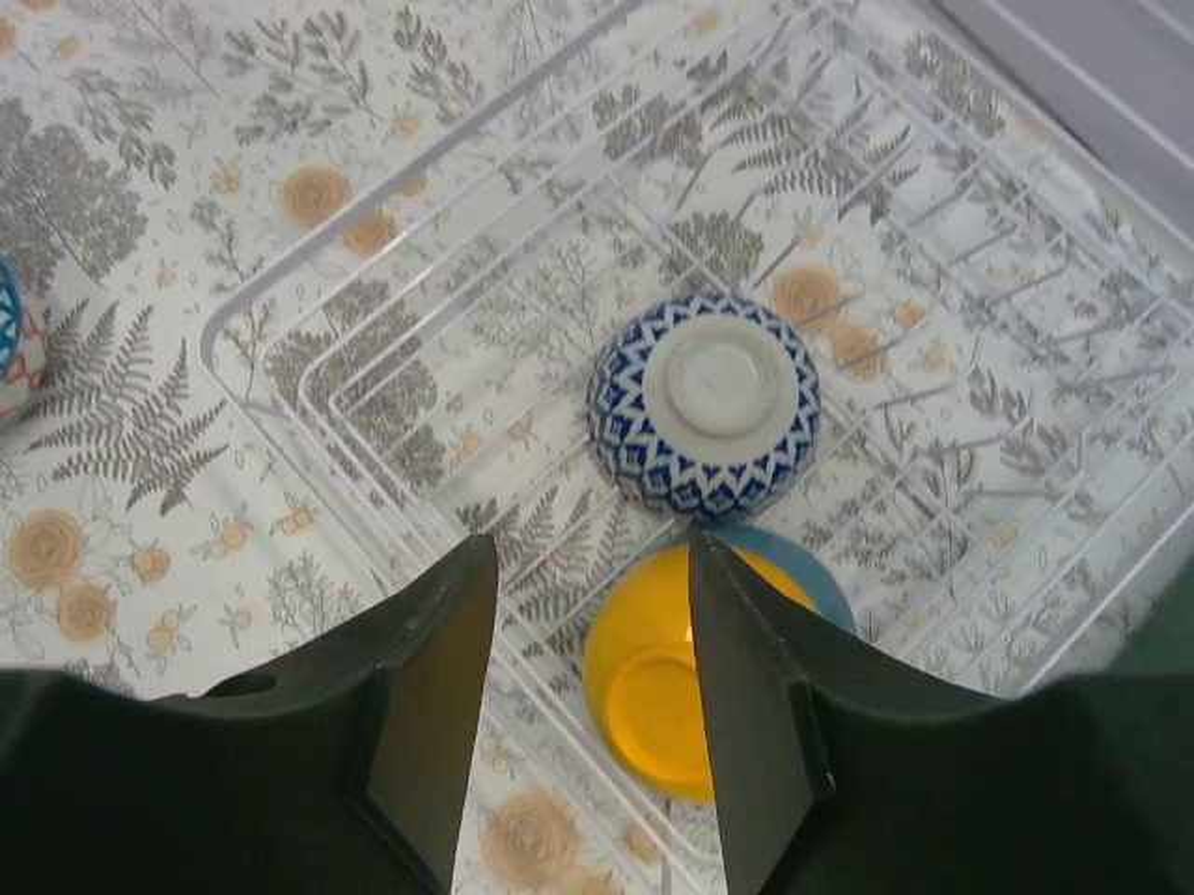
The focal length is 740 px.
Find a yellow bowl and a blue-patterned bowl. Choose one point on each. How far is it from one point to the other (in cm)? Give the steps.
Yellow bowl: at (640, 660), depth ≈ 28.1 cm
Blue-patterned bowl: at (702, 396), depth ≈ 31.1 cm
Gap in the image plane ≈ 10.7 cm
Depth gap = 31.1 − 28.1 = 3.0 cm
Total distance = √(gap in the image plane² + depth gap²) = √(10.7² + 3.0²) = 11.1 cm
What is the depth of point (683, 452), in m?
0.320
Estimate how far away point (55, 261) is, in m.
0.413
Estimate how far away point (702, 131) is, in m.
0.432
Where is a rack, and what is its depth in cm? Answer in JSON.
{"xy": [793, 159], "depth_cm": 42.8}
